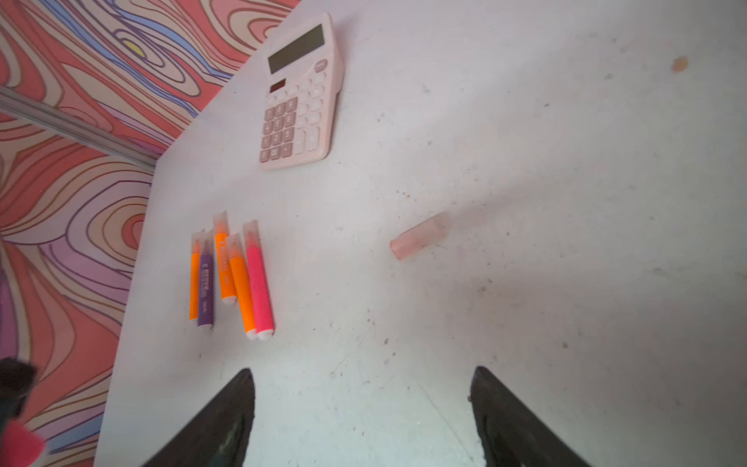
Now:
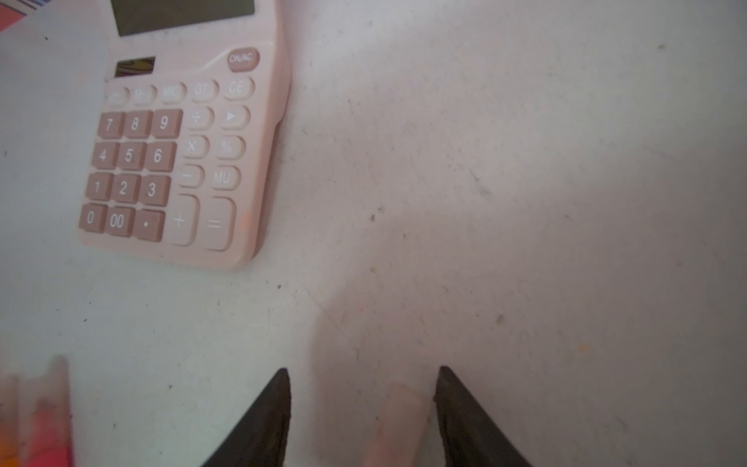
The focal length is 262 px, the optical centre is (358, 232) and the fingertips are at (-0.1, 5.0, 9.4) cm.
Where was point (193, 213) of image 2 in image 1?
[303, 138]
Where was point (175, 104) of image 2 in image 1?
[294, 95]
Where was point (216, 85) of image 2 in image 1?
[310, 80]
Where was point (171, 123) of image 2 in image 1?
[293, 103]
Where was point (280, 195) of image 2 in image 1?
[339, 124]
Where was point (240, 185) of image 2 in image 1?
[321, 119]
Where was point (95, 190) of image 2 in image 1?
[265, 143]
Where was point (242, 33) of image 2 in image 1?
[320, 54]
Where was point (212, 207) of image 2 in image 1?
[310, 132]
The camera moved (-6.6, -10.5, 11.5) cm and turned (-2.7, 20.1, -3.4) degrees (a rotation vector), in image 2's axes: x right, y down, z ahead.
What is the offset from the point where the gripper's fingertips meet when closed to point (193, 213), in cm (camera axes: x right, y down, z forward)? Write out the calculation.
In image 1: (303, 138)
Lens distortion: small, but non-square pixels can throw off triangulation
Depth ≈ 12.5 cm
Right of the camera = (x − centre x) × depth / focal length = (193 − 358) × 12.5 / 262 = -7.9 cm
Down from the camera = (y − centre y) × depth / focal length = (213 − 232) × 12.5 / 262 = -0.9 cm
From the fingertips = (right, down, depth) − fingertips = (-7.9, -0.9, 12.5) − (-0.1, 5.0, 9.4) = (-7.8, -5.9, 3.1) cm
Between the fingers? no
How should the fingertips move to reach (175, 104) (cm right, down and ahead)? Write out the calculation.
In image 1: (294, 95)
Lens distortion: small, but non-square pixels can throw off triangulation
Depth ≈ 13.8 cm
Right of the camera ≈ -9.7 cm
Down from the camera ≈ -6.4 cm
From the fingertips = (right, down, depth) − fingertips = (-9.7, -6.4, 13.8) − (-0.1, 5.0, 9.4) = (-9.6, -11.4, 4.4) cm
Between the fingers? no
